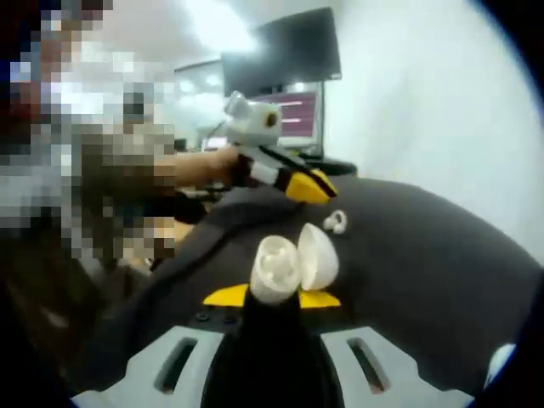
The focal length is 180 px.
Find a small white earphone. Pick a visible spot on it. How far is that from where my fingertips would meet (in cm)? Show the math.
Where the fingertips would meet: at (286, 278), depth ≈ 12.8 cm
Small white earphone: at (336, 223), depth ≈ 21.2 cm
Forward = object depth - fingertip depth = 21.2 - 12.8 = 8.4 cm
Right of the fingertips ≈ 6.8 cm
Down from the fingertips ≈ -3.3 cm
Distance = √(forward² + right² + down²) = √(8.4² + 6.8² + (-3.3)²) = 11.3 cm
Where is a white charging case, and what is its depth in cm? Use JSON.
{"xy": [289, 268], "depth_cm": 9.6}
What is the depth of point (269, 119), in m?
0.23
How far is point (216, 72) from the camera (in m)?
2.12
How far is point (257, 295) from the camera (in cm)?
9.3
